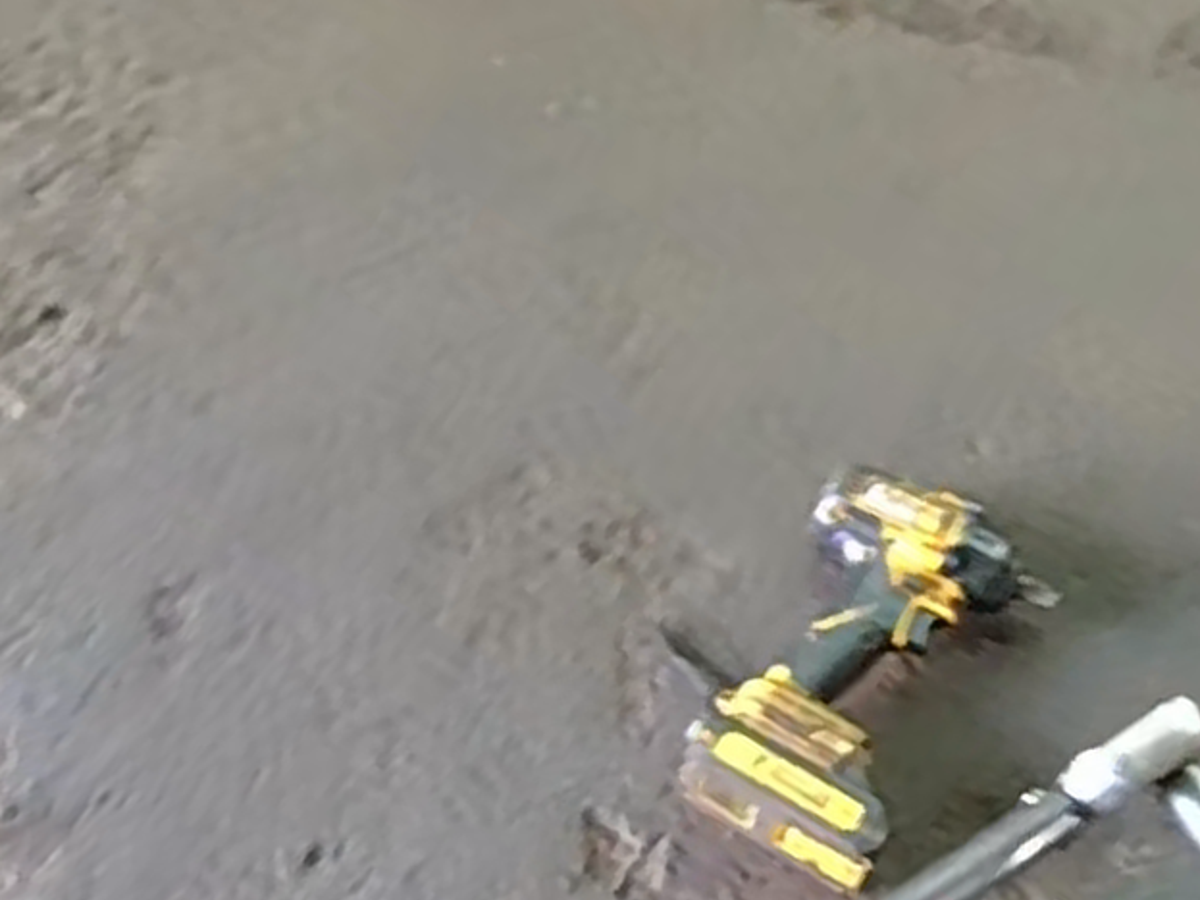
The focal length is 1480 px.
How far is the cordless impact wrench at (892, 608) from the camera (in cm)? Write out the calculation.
Edge pixels: (945, 488), (718, 822)
True size across the line of sight ≈ 23.8 cm
Size in the image = √((945 − 718)² + (822 − 488)²) = 404 px
Distance from the camera = focal length × true size / size in the image = 1480 × 23.8 / 404 = 87.2 cm
